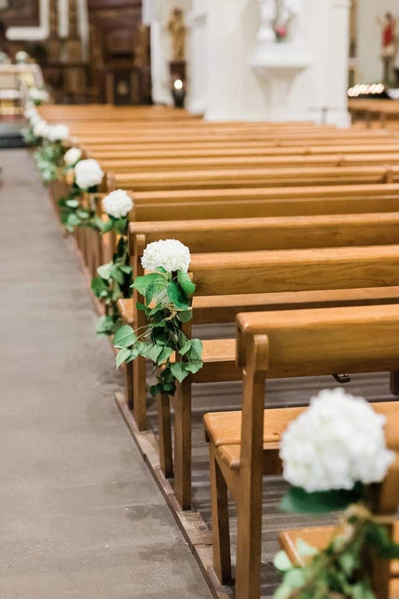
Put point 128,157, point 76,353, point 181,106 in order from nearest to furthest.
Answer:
point 76,353 → point 128,157 → point 181,106

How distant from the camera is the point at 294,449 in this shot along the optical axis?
3.71 ft

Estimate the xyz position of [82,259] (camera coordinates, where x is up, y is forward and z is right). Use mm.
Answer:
(286, 6164, -835)

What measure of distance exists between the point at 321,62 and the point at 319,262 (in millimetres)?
6900

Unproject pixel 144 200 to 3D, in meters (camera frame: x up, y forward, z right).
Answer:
(0.41, 3.60, -0.23)

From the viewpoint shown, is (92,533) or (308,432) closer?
(308,432)

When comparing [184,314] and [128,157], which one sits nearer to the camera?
[184,314]

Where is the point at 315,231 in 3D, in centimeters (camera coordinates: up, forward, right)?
(23, 295, 39)

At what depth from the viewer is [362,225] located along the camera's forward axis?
299 centimetres

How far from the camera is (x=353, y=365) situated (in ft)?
5.77

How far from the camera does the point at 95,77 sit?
1930cm

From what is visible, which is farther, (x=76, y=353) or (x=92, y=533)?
(x=76, y=353)

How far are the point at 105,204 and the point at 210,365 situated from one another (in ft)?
2.89

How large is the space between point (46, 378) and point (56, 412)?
0.43 metres

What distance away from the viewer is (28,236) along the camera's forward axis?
24.1ft

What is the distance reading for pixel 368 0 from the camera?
19.2 m

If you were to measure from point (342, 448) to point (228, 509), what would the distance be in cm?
154

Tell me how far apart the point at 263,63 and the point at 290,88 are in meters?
0.58

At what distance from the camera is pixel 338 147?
5.53 m

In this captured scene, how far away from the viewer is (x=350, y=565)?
1.15m

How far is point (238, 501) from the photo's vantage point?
1.94m

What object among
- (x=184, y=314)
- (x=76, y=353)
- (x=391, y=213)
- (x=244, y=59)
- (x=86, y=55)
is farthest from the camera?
(x=86, y=55)

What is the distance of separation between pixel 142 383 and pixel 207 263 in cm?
91
